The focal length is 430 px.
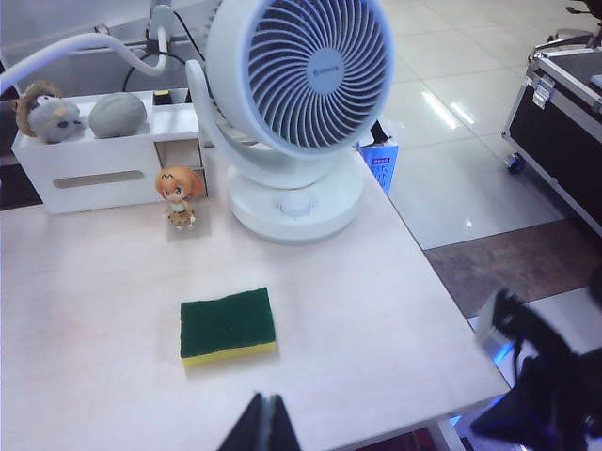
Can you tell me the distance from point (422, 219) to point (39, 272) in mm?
1436

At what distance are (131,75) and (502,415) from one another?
650 millimetres

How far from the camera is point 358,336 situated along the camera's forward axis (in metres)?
0.508

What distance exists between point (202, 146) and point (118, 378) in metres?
0.324

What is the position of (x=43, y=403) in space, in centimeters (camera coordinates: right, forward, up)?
(-27.6, 44.4, -18.4)

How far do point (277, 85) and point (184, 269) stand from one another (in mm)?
276

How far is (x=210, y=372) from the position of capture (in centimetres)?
47.3

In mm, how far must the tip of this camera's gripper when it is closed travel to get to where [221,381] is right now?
403

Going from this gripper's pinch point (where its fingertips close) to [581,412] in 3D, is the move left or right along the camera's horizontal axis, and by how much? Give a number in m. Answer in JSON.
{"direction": "right", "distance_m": 0.214}

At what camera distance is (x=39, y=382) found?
45.9 centimetres

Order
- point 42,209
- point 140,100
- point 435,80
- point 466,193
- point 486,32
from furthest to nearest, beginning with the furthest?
point 486,32, point 435,80, point 466,193, point 42,209, point 140,100

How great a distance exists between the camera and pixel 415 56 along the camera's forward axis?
2767mm

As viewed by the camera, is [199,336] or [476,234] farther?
[476,234]

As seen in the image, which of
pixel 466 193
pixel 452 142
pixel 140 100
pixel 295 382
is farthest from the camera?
pixel 452 142

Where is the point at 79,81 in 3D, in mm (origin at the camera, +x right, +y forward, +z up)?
(-364, 680, 231)

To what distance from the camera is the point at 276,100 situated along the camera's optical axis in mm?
449

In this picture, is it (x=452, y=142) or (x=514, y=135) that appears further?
(x=452, y=142)

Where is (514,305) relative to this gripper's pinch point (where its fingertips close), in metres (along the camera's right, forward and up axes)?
(0.180, 0.262, -0.028)

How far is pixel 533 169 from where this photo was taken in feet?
6.460

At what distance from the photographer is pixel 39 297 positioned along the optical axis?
53.5 cm

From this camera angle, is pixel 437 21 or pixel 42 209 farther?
pixel 437 21

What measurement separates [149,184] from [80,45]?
24.7 centimetres

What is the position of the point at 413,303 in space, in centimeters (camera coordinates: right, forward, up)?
(13.2, 54.2, -9.8)

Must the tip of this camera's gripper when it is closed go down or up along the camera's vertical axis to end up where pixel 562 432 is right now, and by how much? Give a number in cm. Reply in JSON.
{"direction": "down", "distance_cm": 11.6}

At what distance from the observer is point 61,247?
1.946 ft

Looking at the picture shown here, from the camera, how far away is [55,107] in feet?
1.763

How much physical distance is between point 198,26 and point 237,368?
525mm
